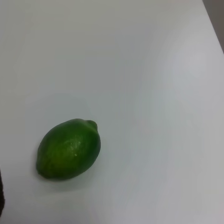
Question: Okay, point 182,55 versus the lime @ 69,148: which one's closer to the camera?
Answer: the lime @ 69,148

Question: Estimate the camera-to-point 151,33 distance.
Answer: 53.1 cm

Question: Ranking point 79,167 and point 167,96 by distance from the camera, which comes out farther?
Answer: point 167,96

